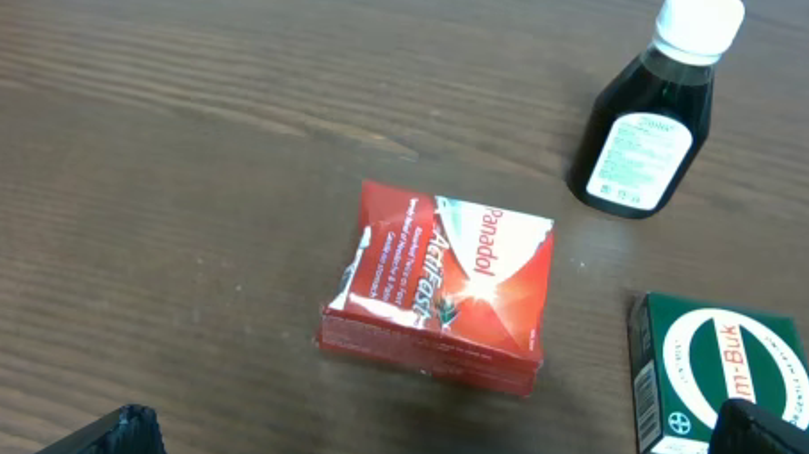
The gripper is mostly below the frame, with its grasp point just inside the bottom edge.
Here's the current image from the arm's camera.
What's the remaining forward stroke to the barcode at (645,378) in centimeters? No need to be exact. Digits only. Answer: 10
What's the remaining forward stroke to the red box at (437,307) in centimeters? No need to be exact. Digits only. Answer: 11
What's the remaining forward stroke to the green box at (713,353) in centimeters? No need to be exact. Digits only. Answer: 11
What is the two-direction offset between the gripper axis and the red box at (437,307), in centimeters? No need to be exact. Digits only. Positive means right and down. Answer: [1, 5]
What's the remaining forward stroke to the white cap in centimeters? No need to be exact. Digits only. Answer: 17
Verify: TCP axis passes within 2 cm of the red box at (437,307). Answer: no
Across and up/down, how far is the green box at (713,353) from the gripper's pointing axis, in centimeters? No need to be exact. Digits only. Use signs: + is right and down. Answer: [11, 7]
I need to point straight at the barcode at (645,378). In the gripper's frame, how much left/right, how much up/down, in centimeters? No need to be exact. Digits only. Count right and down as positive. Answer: [9, 8]
